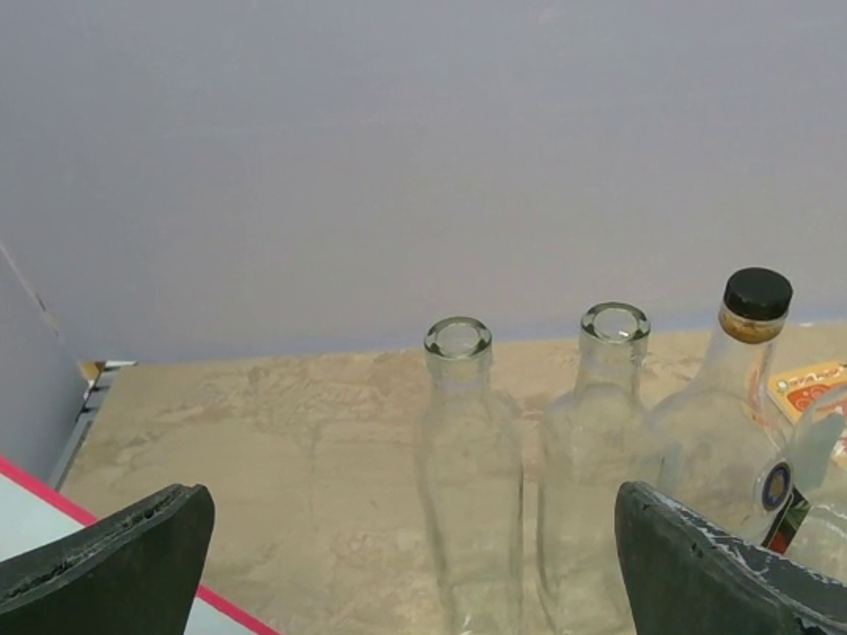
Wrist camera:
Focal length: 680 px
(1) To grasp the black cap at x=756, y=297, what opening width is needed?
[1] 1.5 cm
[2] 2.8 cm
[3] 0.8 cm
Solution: [2] 2.8 cm
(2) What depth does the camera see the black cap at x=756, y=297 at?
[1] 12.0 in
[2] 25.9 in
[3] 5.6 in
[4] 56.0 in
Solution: [1] 12.0 in
